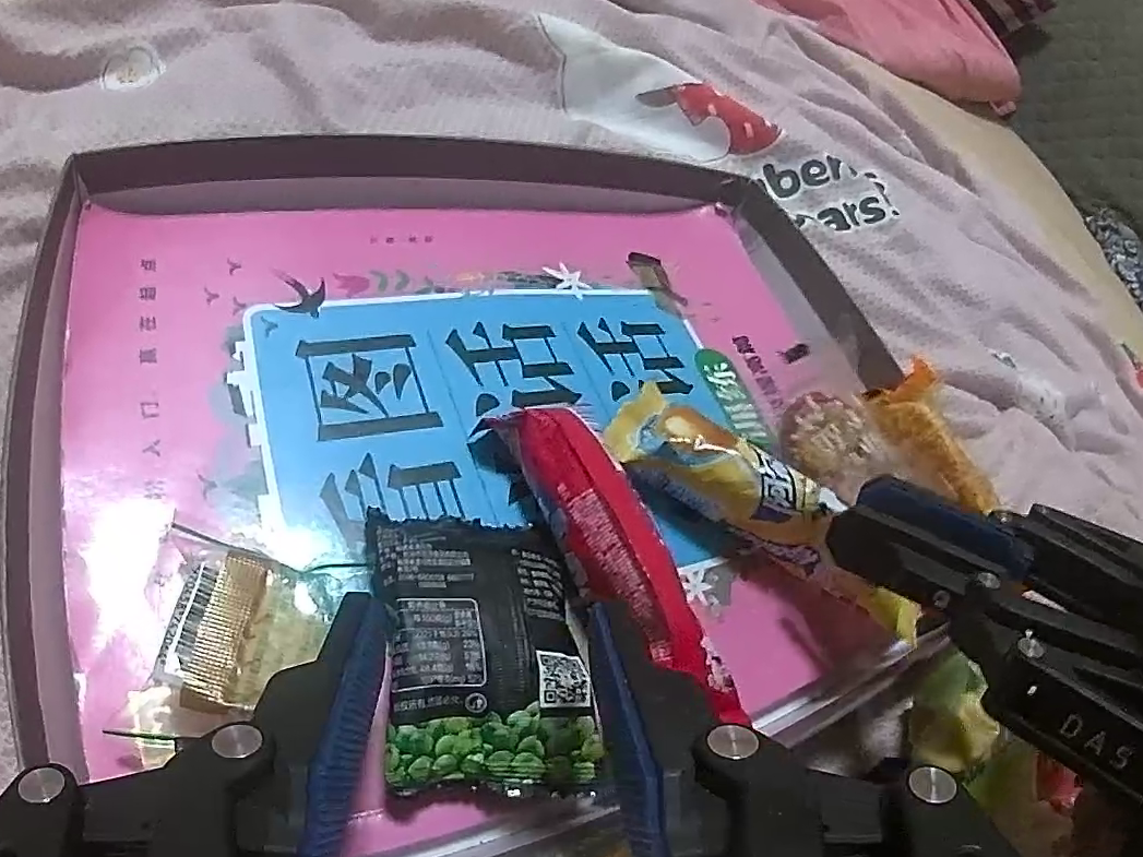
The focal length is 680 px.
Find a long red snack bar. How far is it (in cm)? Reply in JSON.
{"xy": [594, 512], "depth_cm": 16.7}
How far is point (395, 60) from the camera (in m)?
0.306
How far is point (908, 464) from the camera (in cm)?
21.5
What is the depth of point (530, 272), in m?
0.252
